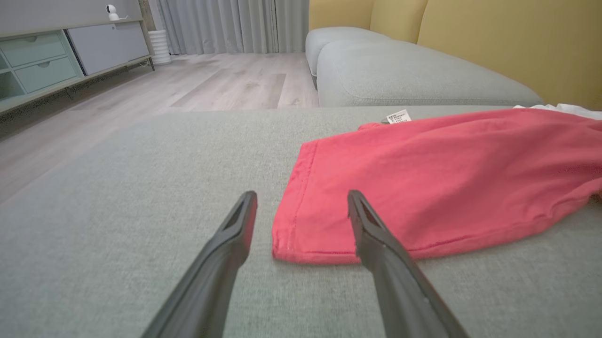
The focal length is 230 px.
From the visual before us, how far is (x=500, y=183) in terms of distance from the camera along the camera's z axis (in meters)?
0.180

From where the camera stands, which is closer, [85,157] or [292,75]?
[85,157]

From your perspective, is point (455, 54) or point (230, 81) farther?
point (230, 81)

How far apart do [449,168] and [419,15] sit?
5.529ft

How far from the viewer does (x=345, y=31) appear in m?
1.825

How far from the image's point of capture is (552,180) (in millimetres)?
178

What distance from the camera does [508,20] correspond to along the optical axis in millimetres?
743

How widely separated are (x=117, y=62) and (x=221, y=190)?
8.269ft

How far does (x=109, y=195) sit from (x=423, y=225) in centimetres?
27.8

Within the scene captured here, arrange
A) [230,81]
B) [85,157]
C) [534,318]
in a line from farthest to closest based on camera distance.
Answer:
[230,81] > [85,157] > [534,318]

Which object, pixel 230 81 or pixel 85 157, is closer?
pixel 85 157

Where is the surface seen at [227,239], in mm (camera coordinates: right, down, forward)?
(-24, 20, 76)

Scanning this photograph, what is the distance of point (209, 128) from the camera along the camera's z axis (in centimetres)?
33.6

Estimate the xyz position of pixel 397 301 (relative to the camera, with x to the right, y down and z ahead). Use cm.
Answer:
(2.7, 3.5, 6.4)

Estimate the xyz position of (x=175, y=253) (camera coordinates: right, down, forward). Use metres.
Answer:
(-0.090, 0.053, 0.163)

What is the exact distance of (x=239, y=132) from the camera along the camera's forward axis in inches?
12.29

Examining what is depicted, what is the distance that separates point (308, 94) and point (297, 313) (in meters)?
1.694

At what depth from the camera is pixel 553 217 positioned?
164mm

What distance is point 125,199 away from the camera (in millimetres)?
212

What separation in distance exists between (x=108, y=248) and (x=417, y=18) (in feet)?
6.029

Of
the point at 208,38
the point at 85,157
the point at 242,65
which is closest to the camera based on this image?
the point at 85,157

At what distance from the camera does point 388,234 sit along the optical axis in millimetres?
82

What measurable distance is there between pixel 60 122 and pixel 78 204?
1752mm
